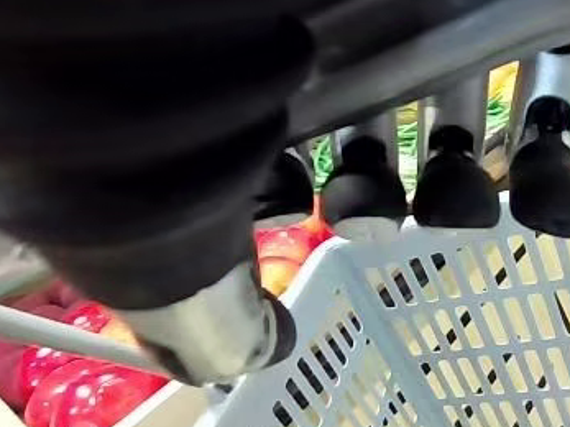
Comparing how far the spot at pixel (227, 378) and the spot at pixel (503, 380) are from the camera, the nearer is the spot at pixel (227, 378).
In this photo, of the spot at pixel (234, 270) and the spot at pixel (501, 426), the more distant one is the spot at pixel (501, 426).
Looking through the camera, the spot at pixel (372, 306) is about 334 millimeters away.
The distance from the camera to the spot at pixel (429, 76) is 69 millimeters.
